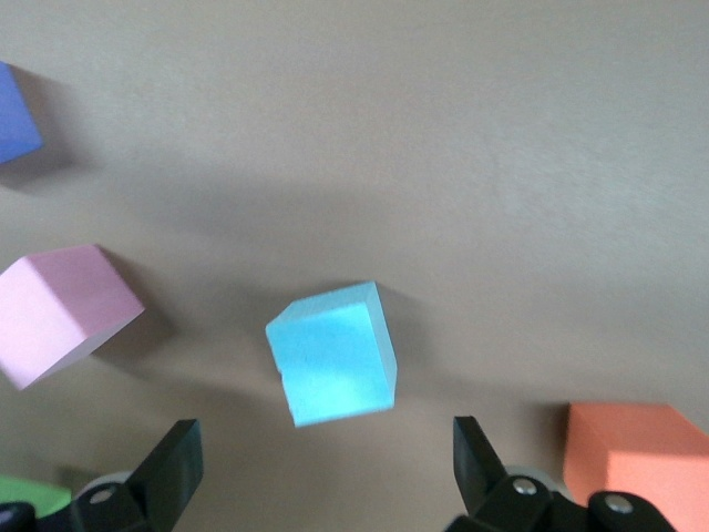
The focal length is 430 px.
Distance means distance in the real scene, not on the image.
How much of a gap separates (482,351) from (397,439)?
87 mm

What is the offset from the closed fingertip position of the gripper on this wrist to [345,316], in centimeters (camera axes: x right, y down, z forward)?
(0.4, -3.4, 6.2)

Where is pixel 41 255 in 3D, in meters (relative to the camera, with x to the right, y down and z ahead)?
(-0.195, -0.008, 0.263)

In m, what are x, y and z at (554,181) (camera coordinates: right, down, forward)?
(0.120, -0.053, 0.260)

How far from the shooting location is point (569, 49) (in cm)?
24.6

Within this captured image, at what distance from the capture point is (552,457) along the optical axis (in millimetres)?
289

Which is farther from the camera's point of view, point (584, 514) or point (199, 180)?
point (199, 180)

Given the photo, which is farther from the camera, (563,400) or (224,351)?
(224,351)

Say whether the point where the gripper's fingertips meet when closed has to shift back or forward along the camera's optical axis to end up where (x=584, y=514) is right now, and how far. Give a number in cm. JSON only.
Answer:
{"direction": "back", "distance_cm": 6.4}

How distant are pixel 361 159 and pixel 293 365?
133 mm

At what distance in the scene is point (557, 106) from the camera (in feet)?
0.827

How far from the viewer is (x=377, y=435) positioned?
30.3cm

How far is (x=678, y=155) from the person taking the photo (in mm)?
249

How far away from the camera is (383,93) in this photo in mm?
263

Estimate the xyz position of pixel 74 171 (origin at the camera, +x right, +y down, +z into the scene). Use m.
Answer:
(-0.197, -0.067, 0.296)

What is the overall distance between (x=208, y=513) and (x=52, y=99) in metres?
0.323

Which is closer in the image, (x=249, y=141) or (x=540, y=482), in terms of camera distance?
(x=540, y=482)

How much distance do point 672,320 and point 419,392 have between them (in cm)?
16.6

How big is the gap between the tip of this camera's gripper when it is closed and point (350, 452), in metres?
0.163

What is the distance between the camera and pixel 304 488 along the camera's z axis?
0.318 meters

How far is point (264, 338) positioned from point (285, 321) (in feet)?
0.255

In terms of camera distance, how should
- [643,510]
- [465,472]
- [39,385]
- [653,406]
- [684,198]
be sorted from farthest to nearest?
[39,385] > [653,406] > [684,198] > [465,472] > [643,510]

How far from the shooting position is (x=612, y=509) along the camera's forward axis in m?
0.094

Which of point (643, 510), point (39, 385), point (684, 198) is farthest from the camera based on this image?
point (39, 385)

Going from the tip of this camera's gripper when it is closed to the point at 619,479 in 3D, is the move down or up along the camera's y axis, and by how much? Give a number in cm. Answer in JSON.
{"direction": "down", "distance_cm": 5.3}

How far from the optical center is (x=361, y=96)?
0.867ft

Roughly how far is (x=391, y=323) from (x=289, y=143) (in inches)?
5.30
